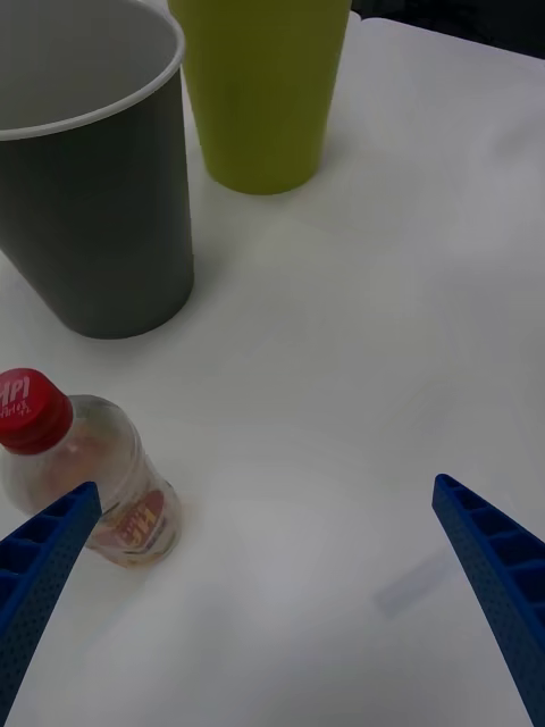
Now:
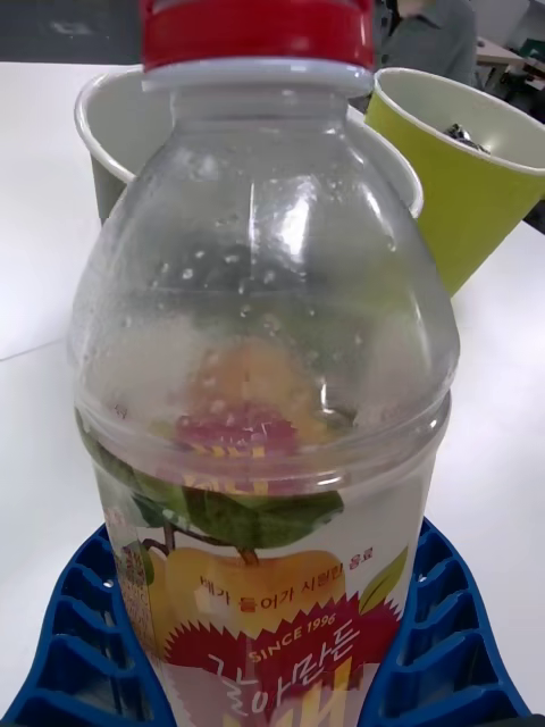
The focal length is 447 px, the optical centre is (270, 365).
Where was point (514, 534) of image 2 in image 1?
[423, 313]
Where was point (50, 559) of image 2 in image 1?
hidden
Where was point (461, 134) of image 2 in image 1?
out of view
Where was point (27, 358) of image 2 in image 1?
out of view
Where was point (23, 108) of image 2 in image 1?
out of view
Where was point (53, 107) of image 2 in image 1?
out of view
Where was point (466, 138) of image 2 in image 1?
out of view
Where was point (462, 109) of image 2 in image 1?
out of view
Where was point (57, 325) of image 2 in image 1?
out of view
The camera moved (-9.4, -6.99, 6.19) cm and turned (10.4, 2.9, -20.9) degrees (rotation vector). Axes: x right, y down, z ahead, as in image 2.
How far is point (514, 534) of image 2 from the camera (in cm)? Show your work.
In image 1: (423, 313)
Lens distortion: small
Corrected for the turn = (423, 313) rotated by (-10.4, -2.9, 20.9) degrees = (393, 446)
Disparity in x = 393 - 514 = -121 px
Pixels from centre = 393 - 270 = 123 px
Depth = (focal length * move right - pixels from centre * move ahead) / disparity = (447 * (-9.4) - 123 * 6.19) / (-121) = (-4201.8 - 761.37) / (-121) = -4963.17 / (-121) = 41.0 cm
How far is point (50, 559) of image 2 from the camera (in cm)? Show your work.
In image 1: hidden, so can't triangulate
Estimated depth ~ 29.9 cm
